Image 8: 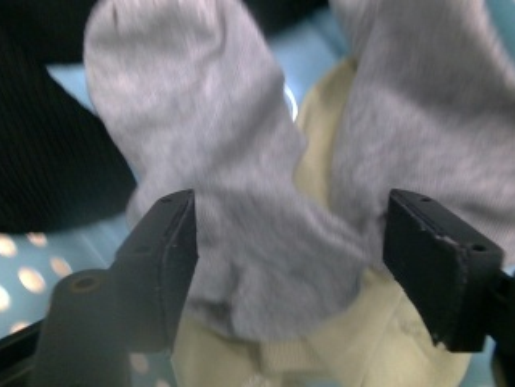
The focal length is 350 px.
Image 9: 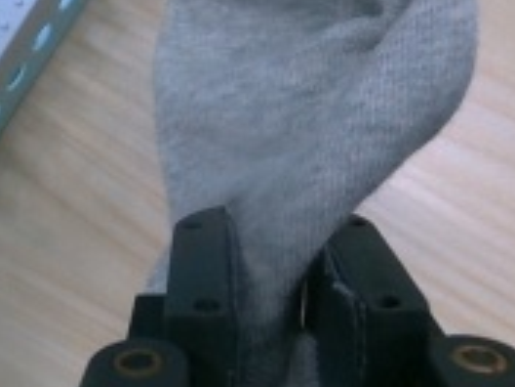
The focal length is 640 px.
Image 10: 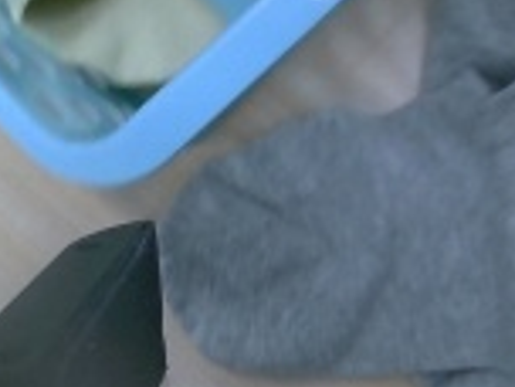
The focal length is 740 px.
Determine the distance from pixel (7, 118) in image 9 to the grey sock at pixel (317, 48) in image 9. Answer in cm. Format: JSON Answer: {"answer_cm": 13.8}
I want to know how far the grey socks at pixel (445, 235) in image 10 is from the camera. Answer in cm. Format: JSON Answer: {"answer_cm": 21.4}
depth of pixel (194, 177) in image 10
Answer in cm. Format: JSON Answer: {"answer_cm": 22.6}
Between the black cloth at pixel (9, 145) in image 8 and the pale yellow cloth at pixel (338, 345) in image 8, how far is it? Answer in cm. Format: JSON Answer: {"answer_cm": 13.8}
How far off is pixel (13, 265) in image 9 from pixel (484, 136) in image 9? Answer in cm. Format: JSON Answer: {"answer_cm": 17.3}
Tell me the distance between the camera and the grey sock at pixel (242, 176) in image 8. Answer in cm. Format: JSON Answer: {"answer_cm": 10.9}
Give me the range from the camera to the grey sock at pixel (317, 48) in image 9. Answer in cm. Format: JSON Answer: {"answer_cm": 11.5}
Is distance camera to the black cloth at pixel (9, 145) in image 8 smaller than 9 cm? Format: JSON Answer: {"answer": false}
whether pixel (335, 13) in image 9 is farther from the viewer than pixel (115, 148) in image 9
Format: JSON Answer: {"answer": false}
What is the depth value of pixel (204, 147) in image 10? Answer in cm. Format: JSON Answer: {"answer_cm": 22.5}
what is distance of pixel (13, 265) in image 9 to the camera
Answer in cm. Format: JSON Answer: {"answer_cm": 22.1}
